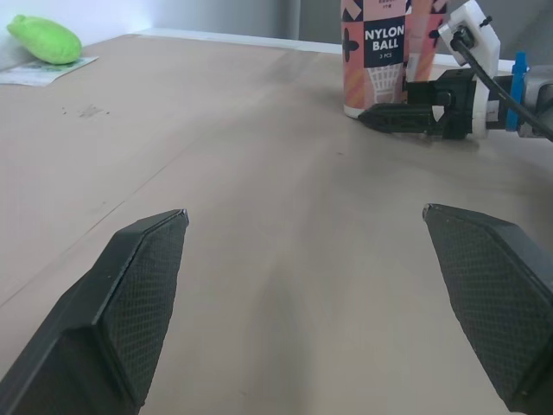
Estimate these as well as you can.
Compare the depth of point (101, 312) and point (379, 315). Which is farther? Of the pair point (101, 312) and point (379, 315), the one farther out is point (379, 315).
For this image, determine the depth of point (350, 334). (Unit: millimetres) The distance between the lens and point (350, 334) is 164 mm.
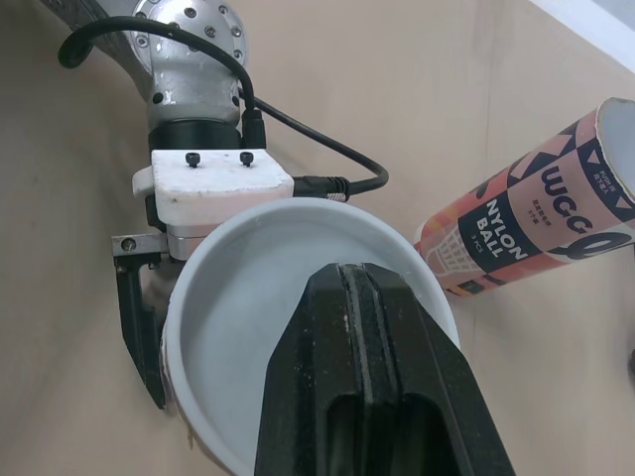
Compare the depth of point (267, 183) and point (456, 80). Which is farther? Of the pair point (267, 183) and point (456, 80), the one farther out is point (456, 80).
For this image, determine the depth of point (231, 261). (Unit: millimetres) The distance between the lens and point (231, 261) is 93 mm.
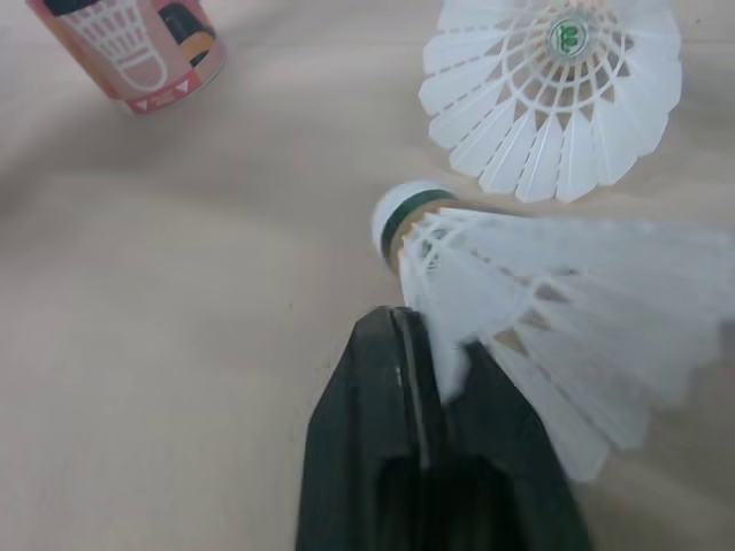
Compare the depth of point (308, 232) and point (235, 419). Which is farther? Of the pair point (308, 232) and point (235, 419), the one farther out is point (308, 232).
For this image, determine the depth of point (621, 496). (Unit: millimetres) The distance between the lens and point (621, 496) is 87 mm.
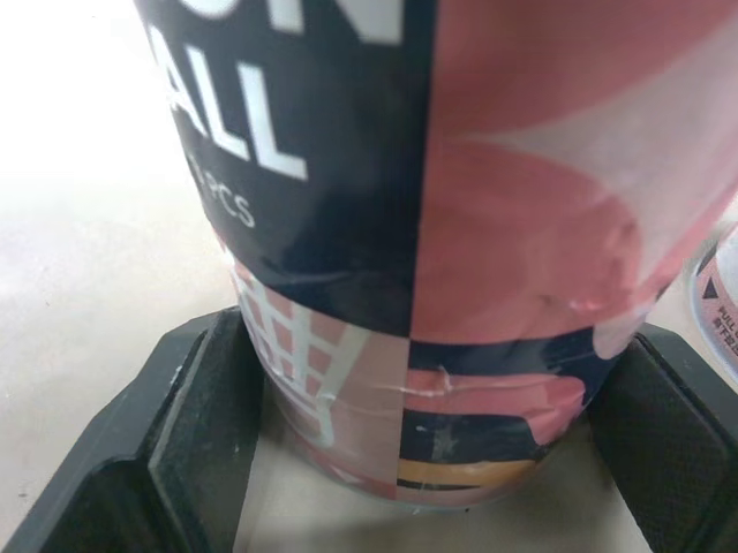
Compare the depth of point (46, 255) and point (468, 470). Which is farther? Of the pair point (46, 255) and point (468, 470), the one farther out is point (46, 255).
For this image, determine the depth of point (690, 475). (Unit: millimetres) The distance between the lens and point (690, 475) is 60 mm.
